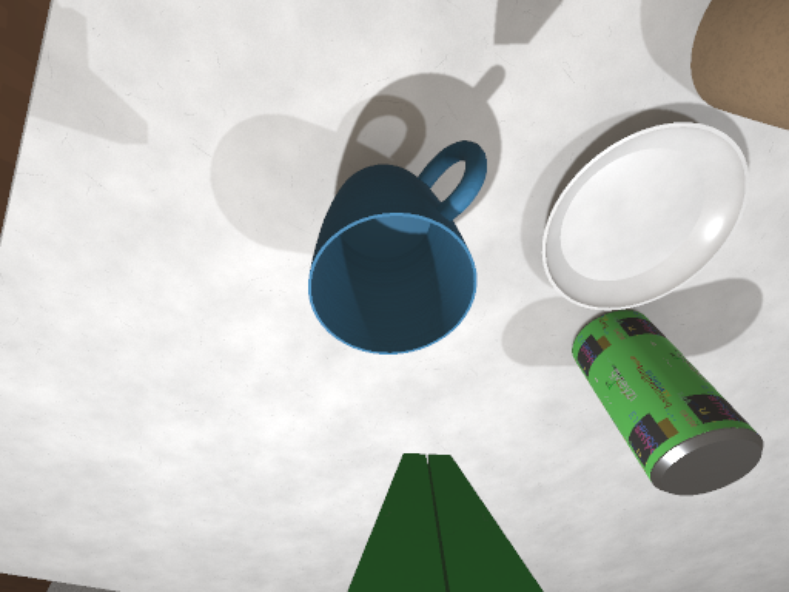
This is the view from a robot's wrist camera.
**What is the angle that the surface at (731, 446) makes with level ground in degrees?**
2°

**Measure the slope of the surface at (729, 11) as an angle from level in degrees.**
88°

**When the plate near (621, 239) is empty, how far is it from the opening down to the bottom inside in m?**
0.013 metres

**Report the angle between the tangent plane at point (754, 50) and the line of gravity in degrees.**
1°

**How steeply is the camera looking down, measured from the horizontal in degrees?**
55°

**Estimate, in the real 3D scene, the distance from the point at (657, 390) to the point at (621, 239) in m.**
0.104 metres

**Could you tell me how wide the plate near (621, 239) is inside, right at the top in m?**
0.128 metres

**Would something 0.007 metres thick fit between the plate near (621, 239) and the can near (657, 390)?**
yes

